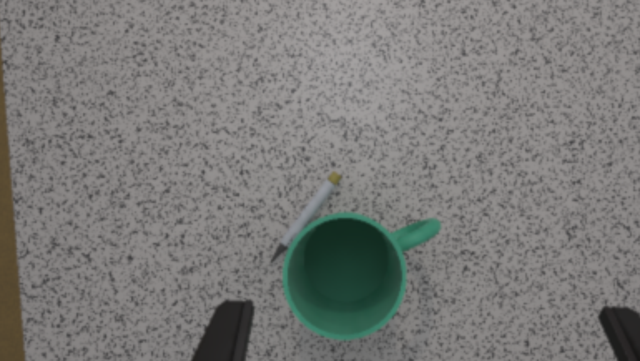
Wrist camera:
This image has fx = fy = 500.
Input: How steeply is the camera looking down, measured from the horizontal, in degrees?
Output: 85°
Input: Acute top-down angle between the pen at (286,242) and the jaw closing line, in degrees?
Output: 55°
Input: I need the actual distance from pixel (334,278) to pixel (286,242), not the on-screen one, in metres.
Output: 0.050 metres
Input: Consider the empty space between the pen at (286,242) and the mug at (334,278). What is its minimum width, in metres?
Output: 0.005 metres
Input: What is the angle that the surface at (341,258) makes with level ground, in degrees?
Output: 0°
